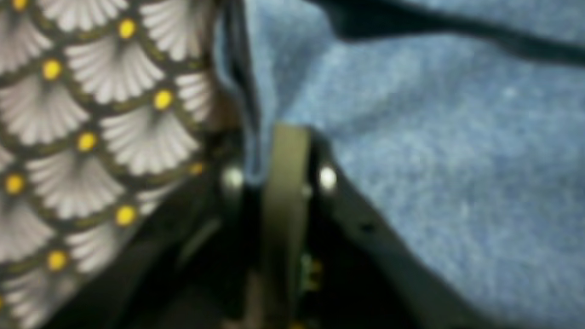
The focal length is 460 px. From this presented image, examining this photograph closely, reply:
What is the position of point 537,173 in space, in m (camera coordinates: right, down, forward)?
(0.065, 0.003, 0.126)

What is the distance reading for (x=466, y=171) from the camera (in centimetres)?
12.6

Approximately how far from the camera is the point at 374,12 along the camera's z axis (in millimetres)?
138

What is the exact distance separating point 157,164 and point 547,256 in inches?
4.47

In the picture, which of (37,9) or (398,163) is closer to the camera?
(398,163)

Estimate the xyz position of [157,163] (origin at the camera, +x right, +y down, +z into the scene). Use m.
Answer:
(-0.043, 0.000, 0.144)

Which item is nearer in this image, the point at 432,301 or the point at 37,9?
the point at 432,301

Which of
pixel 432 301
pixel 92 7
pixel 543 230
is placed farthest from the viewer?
pixel 92 7

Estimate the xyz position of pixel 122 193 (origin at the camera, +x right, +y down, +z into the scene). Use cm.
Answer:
(-5.4, 0.9, 14.4)

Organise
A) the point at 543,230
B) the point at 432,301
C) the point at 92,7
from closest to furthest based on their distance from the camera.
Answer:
the point at 432,301 < the point at 543,230 < the point at 92,7

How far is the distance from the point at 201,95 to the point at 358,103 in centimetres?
5.0

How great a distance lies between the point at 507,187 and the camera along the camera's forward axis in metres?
0.126

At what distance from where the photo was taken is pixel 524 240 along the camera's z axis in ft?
0.405

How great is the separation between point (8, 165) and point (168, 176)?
5.5 centimetres

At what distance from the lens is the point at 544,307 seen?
0.118 m

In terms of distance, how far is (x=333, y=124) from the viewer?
12.8cm

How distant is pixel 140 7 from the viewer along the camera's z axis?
0.152 m

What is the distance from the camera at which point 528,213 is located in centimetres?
12.5

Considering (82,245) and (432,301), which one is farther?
(82,245)

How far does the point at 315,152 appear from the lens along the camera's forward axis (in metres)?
0.101

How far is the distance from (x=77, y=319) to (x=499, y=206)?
0.106 m

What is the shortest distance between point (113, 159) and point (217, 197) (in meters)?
0.068

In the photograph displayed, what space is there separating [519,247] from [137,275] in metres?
0.098
